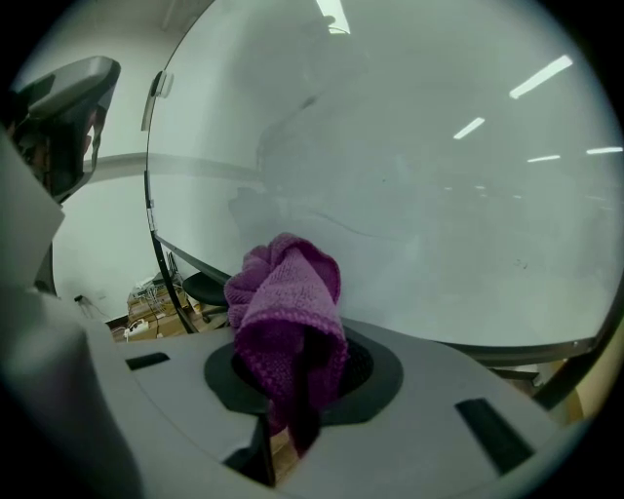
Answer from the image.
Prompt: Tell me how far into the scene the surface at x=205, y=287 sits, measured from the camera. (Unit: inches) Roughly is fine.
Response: approx. 31 inches

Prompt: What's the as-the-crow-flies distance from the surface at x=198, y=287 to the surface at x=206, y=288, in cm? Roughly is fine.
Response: approx. 7 centimeters

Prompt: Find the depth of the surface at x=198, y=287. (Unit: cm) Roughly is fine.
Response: approx. 79 centimeters

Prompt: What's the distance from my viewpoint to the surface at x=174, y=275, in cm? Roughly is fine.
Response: approx. 104 centimeters

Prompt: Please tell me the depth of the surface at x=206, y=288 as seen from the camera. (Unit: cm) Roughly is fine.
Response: approx. 78 centimeters

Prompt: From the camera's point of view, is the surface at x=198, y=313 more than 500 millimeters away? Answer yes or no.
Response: yes

